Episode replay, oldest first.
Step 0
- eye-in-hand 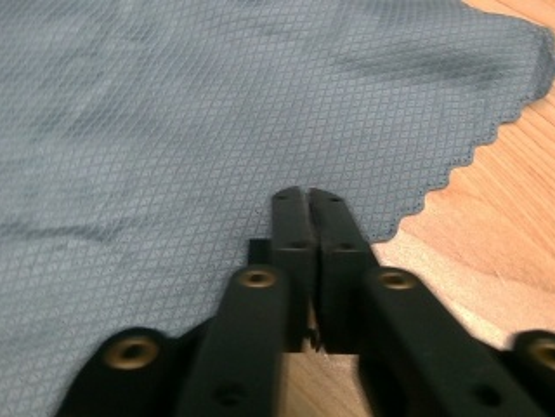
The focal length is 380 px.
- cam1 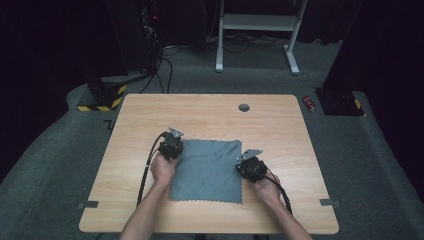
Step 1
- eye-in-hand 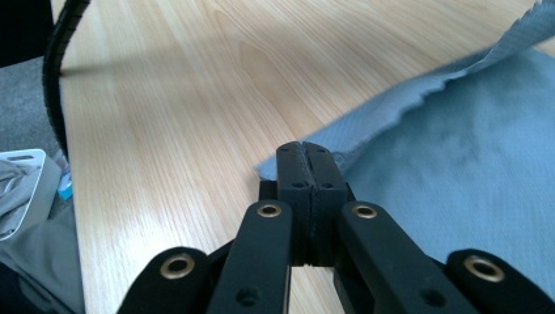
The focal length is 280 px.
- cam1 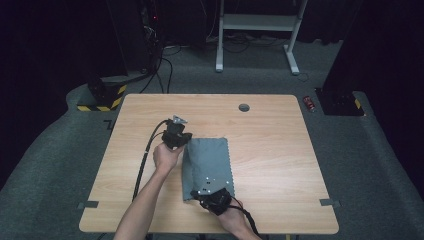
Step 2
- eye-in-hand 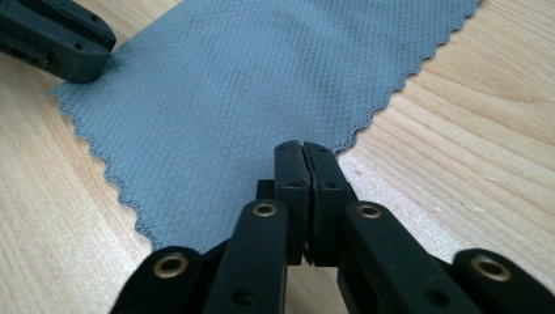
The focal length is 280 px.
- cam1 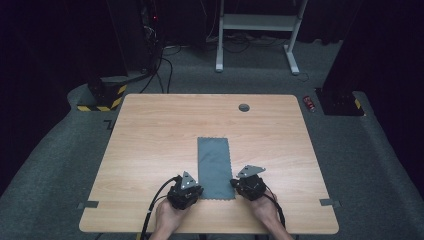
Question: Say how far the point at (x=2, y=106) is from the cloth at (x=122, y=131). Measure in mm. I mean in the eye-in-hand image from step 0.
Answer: Roughly 40 mm.

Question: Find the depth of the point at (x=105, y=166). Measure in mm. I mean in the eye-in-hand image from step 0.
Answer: 117 mm.

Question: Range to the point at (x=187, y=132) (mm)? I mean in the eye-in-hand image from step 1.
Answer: Looks like 184 mm.

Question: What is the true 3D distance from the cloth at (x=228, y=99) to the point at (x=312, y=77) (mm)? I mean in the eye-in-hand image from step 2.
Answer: It's about 41 mm.

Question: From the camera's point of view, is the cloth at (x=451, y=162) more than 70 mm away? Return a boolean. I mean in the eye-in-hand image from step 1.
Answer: True

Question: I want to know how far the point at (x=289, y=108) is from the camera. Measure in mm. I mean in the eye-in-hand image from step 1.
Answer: It's about 194 mm away.

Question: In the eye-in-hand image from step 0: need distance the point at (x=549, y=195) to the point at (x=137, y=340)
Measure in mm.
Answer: It comes to 134 mm.

